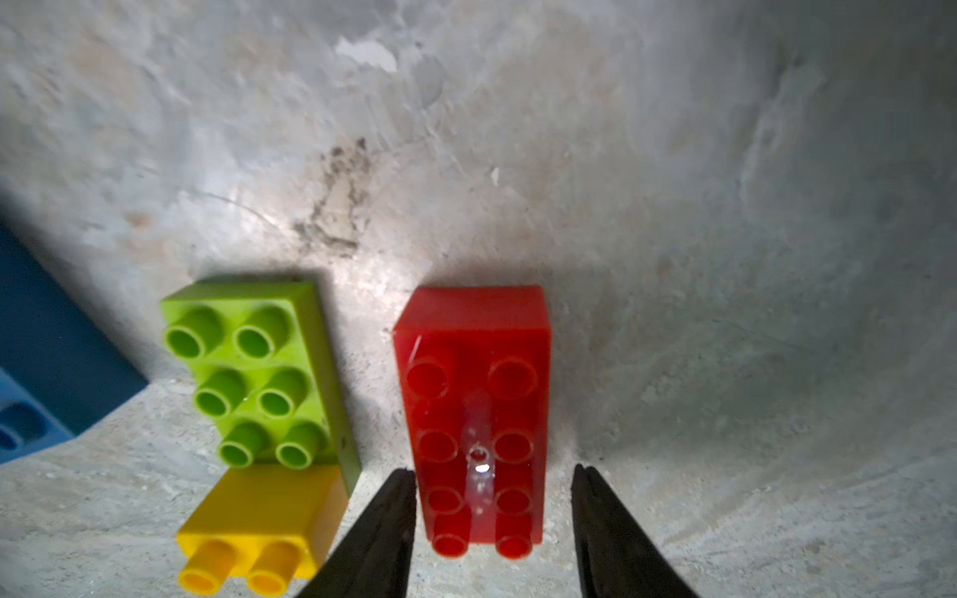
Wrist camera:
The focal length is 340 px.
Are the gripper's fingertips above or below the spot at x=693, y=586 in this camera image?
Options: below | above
above

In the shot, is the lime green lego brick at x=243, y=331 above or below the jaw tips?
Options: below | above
above

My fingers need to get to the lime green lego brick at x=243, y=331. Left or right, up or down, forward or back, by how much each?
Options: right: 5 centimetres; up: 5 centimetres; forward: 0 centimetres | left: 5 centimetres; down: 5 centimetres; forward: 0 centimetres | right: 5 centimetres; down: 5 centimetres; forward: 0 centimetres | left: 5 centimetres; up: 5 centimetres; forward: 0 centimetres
left: 5 centimetres; up: 5 centimetres; forward: 0 centimetres

